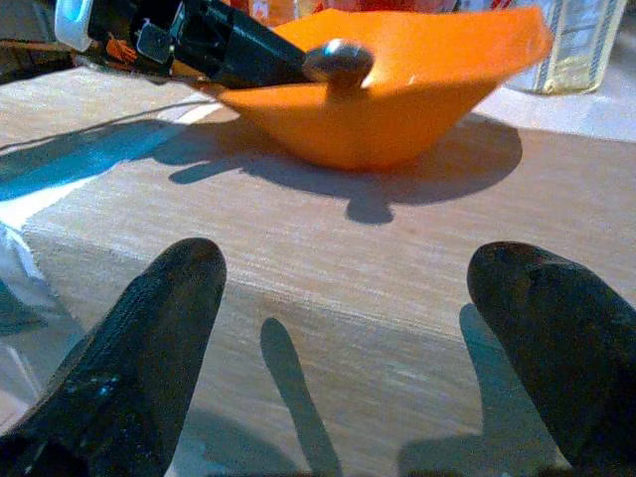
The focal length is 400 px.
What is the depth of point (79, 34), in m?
0.169
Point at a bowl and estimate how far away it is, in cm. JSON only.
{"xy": [396, 93], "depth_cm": 14.0}
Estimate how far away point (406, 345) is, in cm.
12.9
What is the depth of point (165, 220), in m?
0.179
